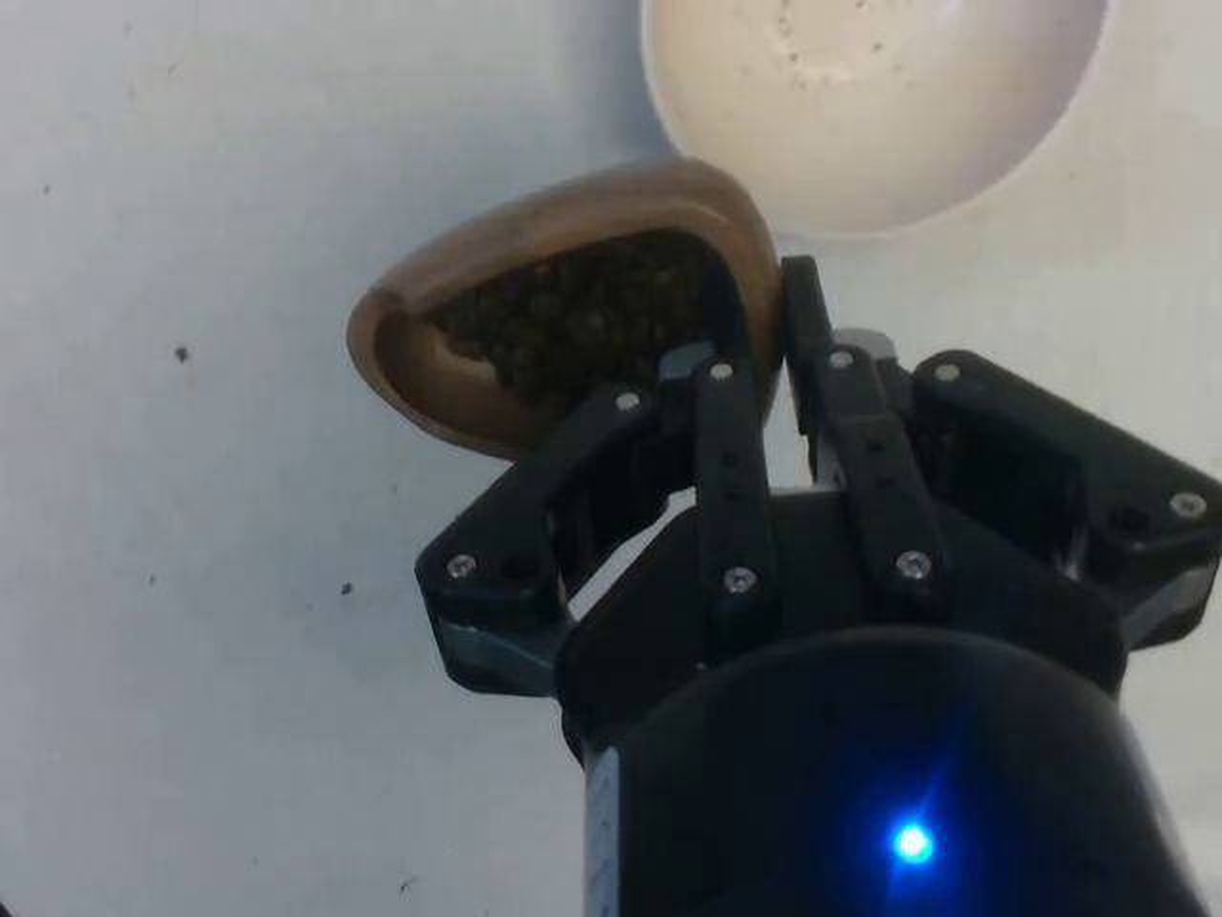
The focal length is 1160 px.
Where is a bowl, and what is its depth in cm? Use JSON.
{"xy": [863, 115], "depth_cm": 34.7}
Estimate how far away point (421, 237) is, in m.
0.39
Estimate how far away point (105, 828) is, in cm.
58.2
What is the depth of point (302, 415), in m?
0.43
